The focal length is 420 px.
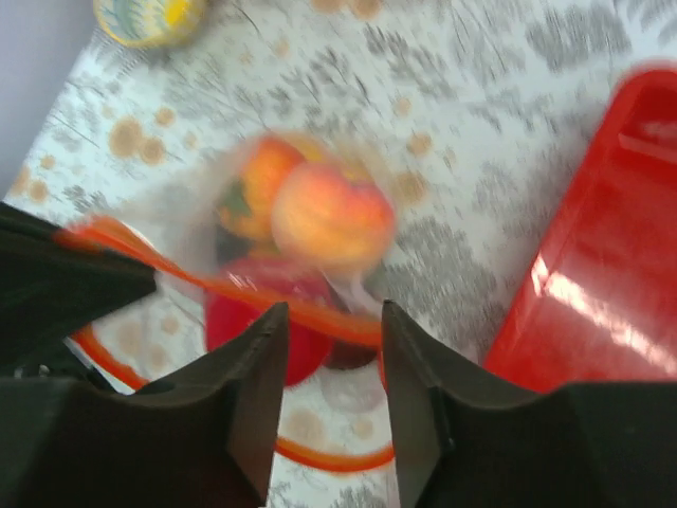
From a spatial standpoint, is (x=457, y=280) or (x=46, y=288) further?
(x=457, y=280)

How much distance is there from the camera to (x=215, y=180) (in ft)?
1.376

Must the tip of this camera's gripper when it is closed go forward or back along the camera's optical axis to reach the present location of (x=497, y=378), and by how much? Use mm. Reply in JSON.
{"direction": "back", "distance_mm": 68}

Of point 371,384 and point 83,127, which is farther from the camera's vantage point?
point 83,127

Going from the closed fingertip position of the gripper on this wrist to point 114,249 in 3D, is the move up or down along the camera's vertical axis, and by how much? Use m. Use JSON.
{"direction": "up", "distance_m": 0.023}

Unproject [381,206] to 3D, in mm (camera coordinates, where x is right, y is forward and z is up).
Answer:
(25, 247, 31)

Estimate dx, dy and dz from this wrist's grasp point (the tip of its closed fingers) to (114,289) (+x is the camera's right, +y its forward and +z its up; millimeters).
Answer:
(-85, 10, 7)

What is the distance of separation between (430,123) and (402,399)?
29.9 cm

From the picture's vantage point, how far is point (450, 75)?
0.351m

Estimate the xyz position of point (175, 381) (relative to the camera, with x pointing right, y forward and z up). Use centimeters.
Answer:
(-3.1, 7.9, -2.4)

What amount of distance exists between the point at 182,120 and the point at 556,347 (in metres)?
0.412

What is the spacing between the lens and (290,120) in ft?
1.299

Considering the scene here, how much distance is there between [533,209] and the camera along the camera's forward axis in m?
0.327

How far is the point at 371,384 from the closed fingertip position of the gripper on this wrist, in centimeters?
23.2

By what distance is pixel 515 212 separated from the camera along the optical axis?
0.331 meters

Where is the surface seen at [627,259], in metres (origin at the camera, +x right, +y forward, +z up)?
(0.213, 0.303, -0.001)

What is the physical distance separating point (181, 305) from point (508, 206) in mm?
324

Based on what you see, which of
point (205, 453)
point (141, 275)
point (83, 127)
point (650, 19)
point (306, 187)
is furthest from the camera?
point (83, 127)

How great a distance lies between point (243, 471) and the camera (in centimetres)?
8.4

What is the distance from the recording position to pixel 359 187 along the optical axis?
9.61 inches

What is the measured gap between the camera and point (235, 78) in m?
0.417

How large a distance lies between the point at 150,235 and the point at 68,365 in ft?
0.585

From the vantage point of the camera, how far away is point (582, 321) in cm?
31.0

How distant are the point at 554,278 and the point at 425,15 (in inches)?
9.80

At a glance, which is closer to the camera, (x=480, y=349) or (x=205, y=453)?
(x=205, y=453)

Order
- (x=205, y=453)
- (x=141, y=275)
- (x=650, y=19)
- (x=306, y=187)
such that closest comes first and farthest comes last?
(x=205, y=453)
(x=141, y=275)
(x=306, y=187)
(x=650, y=19)

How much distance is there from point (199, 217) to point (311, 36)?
207 mm
